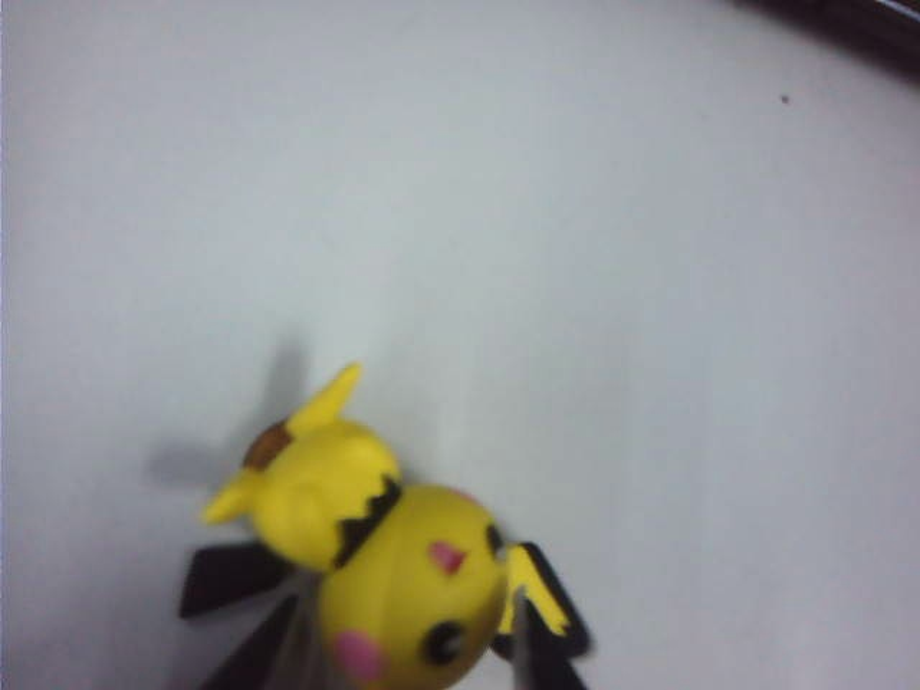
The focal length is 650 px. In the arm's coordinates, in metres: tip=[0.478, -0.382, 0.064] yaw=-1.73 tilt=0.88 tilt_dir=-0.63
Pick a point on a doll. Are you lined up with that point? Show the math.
Doll: at (378, 555)
Spot straight below the gripper: (408, 607)
Error right in the picture ≈ -0.007 m
Error up in the picture ≈ 0.008 m
Picture right, in the arm's axes = (cos(yaw), sin(yaw)) = (cos(-1.73), sin(-1.73)) = (-0.159, -0.987)
Picture up, in the arm's axes = (-sin(yaw), cos(yaw)) = (0.987, -0.159)
Move = error right × picture right + error up × picture up = -0.007 × (-0.159, -0.987) + 0.008 × (0.987, -0.159) = (0.009, 0.006) m
New position = tip + move = (0.478, -0.382) + (0.009, 0.006) = (0.487, -0.376) m
Length of the move = √(0.009² + 0.006²) = 0.011 m
Lined up (within 0.02 m)? 0.011 < 0.02, so yes
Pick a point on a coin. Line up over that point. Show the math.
Coin: at (265, 447)
Spot straight below the gripper: (408, 607)
Error right in the picture ≈ -0.020 m
Error up in the picture ≈ 0.023 m
Picture right, in the arm's axes = (cos(yaw), sin(yaw)) = (cos(-1.73), sin(-1.73)) = (-0.159, -0.987)
Picture up, in the arm's axes = (-sin(yaw), cos(yaw)) = (0.987, -0.159)
Move = error right × picture right + error up × picture up = -0.020 × (-0.159, -0.987) + 0.023 × (0.987, -0.159) = (0.026, 0.016) m
New position = tip + move = (0.478, -0.382) + (0.026, 0.016) = (0.504, -0.366) m
Length of the move = √(0.026² + 0.016²) = 0.031 m
Lined up to begin with (within 0.02 m)? 0.031 ≥ 0.02, so no
